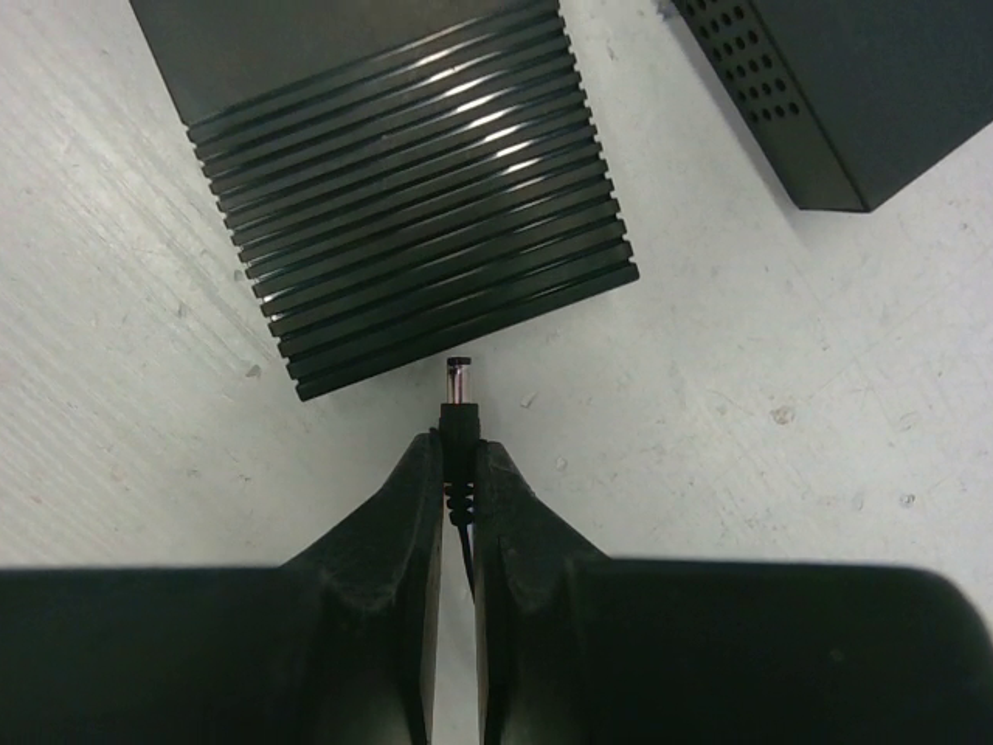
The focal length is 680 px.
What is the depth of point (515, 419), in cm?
15.4
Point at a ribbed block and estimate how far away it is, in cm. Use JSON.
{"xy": [415, 190], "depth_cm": 11.4}
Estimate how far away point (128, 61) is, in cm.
12.9
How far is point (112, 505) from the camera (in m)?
0.151
